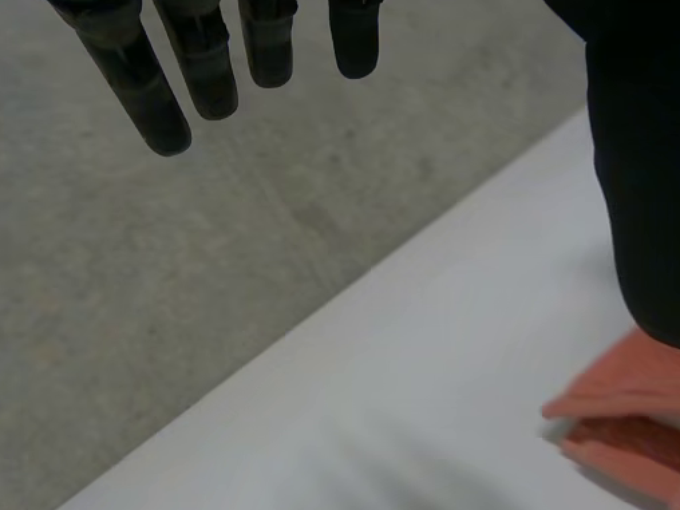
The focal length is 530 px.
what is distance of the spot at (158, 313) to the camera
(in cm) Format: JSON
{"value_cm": 62.5}
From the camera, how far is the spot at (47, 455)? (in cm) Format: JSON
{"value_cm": 58.6}
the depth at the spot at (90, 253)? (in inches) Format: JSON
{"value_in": 23.5}
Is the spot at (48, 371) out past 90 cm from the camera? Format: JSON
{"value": false}
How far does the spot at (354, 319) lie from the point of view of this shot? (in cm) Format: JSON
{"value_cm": 59.4}
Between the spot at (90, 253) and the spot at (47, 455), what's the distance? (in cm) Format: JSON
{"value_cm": 22.7}
